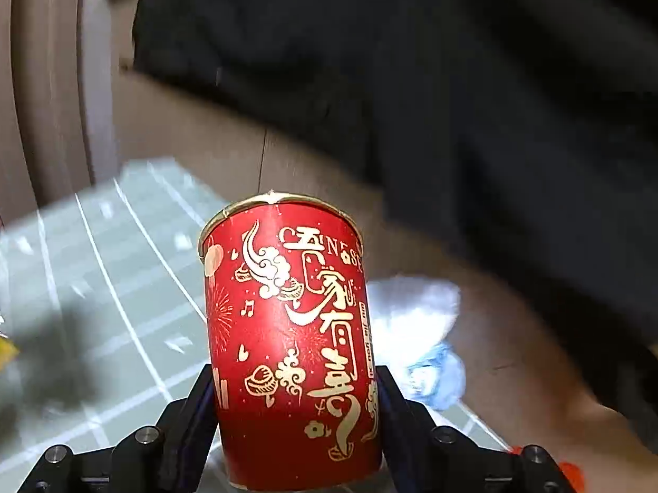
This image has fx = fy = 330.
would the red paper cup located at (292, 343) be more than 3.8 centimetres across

yep

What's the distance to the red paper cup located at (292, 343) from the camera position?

8.4 centimetres

